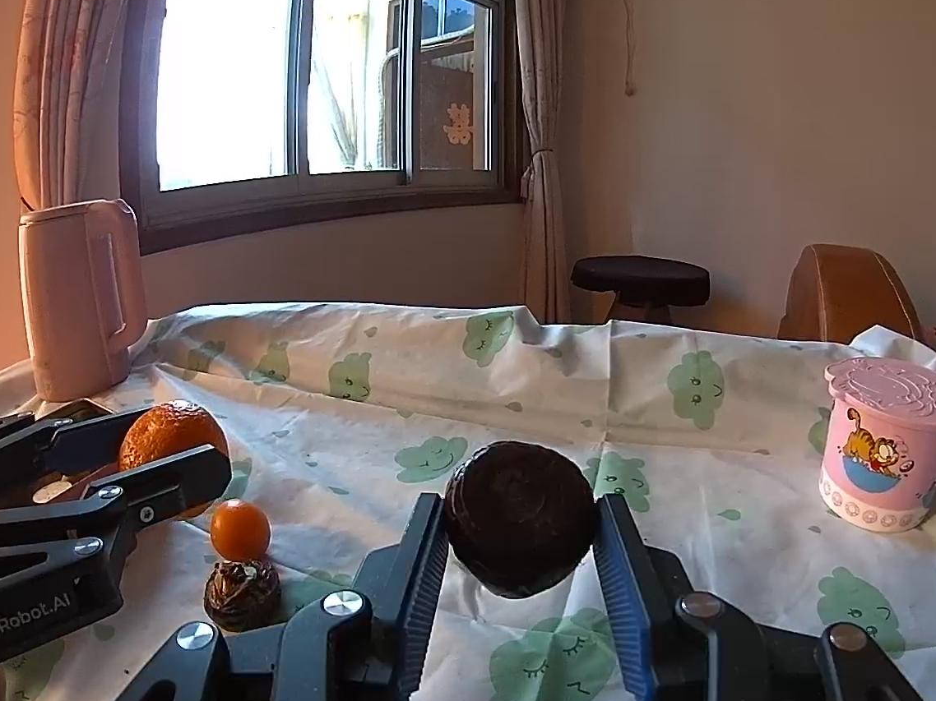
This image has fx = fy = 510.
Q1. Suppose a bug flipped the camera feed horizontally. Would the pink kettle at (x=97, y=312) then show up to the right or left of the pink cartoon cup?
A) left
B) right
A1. B) right

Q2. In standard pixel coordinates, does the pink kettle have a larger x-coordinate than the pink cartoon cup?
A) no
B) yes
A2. A) no

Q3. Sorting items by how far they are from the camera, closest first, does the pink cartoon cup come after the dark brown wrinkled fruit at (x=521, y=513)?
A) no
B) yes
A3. B) yes

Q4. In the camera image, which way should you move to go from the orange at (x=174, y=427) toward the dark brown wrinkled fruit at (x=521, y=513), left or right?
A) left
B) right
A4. B) right

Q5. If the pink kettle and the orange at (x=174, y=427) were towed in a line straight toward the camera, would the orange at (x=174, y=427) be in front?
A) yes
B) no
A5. A) yes

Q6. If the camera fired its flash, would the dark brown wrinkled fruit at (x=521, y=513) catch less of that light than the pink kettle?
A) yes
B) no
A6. B) no

